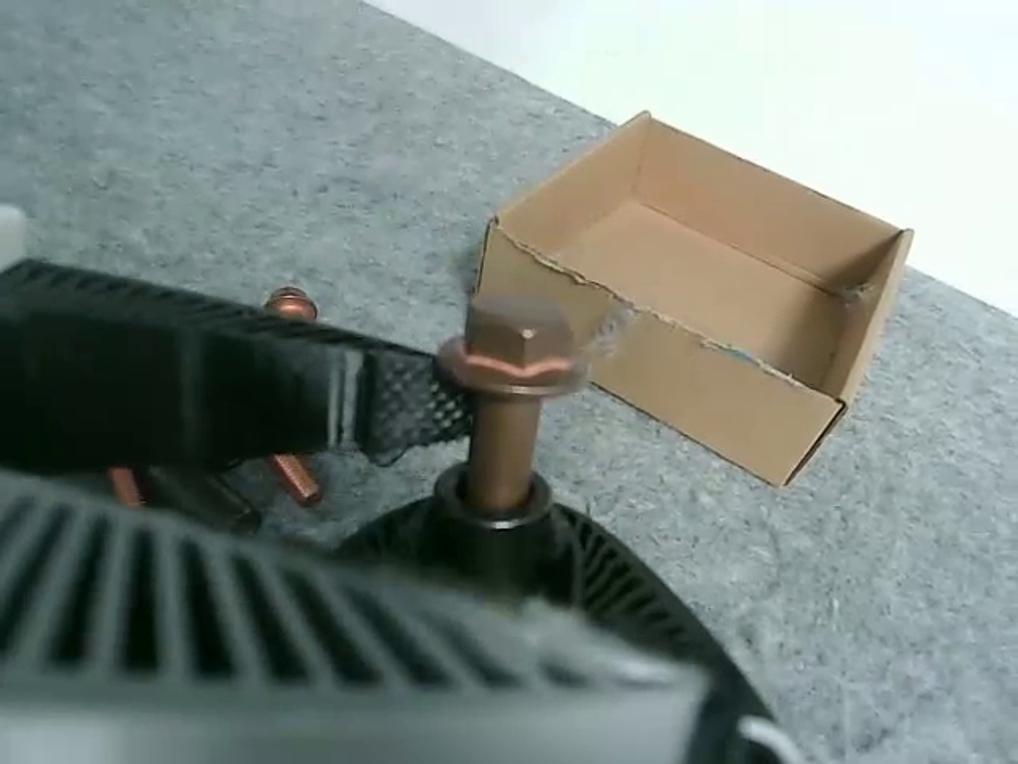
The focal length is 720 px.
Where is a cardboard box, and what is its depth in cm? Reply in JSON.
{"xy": [754, 285], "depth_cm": 37.1}
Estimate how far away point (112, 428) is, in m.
0.09
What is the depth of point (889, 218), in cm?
41.8
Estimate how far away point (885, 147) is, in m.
0.40
